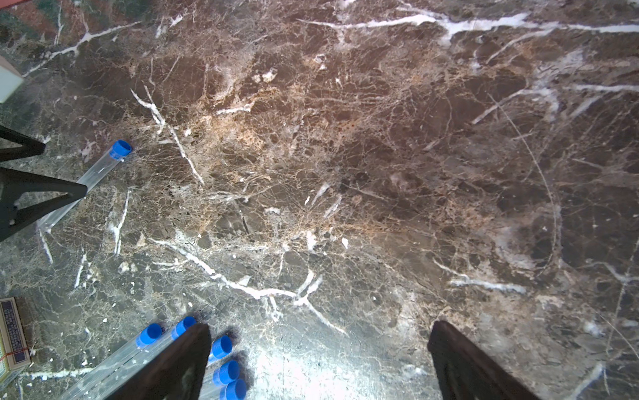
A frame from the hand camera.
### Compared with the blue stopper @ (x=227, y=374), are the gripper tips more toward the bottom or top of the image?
top

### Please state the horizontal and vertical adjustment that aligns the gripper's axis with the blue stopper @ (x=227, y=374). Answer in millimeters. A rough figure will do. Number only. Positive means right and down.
-78, 121

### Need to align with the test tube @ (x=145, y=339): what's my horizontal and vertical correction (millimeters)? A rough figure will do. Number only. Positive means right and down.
-170, 121

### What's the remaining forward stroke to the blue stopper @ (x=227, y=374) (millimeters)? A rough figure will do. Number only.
50

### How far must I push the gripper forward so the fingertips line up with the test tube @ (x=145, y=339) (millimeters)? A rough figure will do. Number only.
78

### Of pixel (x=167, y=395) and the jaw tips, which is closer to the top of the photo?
the jaw tips

